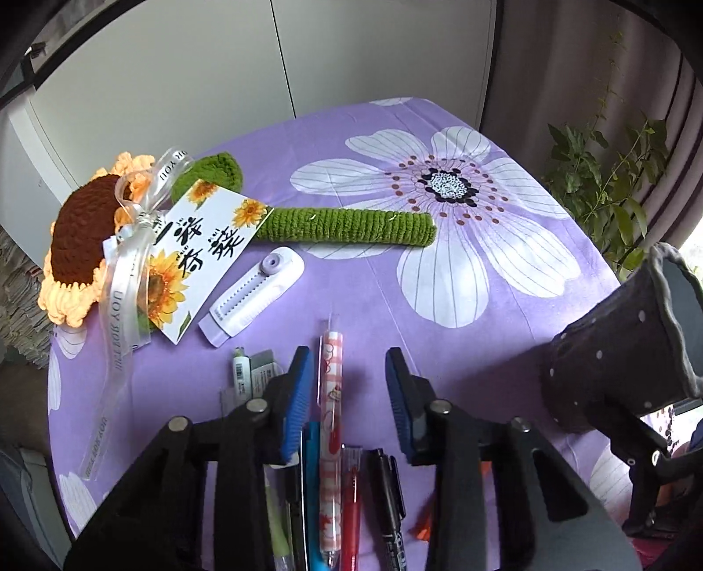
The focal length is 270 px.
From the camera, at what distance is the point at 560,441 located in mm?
104

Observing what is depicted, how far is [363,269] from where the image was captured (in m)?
0.175

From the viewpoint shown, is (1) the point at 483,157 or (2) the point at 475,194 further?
(1) the point at 483,157

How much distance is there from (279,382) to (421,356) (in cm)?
8.3

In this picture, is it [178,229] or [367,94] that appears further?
[367,94]

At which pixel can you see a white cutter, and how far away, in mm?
[253,303], 154 mm

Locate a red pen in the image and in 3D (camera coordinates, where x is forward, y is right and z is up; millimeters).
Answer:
(352, 496), at (101, 0, -101)

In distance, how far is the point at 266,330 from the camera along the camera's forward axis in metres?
0.158

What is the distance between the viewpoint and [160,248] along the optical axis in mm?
160

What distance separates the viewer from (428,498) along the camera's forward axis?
0.335 ft

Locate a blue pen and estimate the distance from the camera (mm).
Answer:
(313,483), 105 mm

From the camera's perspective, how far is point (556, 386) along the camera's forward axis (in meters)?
0.109

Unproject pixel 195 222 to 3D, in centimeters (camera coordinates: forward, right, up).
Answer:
(16.9, -11.5, 4.7)

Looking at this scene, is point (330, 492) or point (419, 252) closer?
point (330, 492)

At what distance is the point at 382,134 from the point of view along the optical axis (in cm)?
26.5

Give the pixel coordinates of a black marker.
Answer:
(389, 505)

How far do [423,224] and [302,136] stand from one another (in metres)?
0.201

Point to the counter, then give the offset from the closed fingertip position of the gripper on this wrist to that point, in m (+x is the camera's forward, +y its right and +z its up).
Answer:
(440, 352), offset (0.013, 0.049, -0.002)

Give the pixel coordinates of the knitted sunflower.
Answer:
(84, 237)

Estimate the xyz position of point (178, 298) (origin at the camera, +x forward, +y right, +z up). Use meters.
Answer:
(0.144, -0.110, -0.007)

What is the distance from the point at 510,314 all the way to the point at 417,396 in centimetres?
10.4

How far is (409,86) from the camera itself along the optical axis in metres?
0.495

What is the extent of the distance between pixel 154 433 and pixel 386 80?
2.259ft
